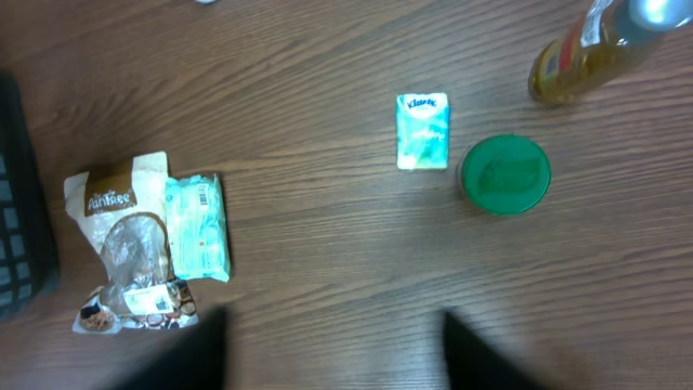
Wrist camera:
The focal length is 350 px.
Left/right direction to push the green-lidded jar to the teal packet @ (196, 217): left.
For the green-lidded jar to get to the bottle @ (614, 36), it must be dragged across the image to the right.
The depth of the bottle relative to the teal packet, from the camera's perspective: closer.
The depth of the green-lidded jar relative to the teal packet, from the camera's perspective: closer.
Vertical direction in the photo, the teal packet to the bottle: up.
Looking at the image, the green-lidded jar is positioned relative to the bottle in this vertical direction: down.
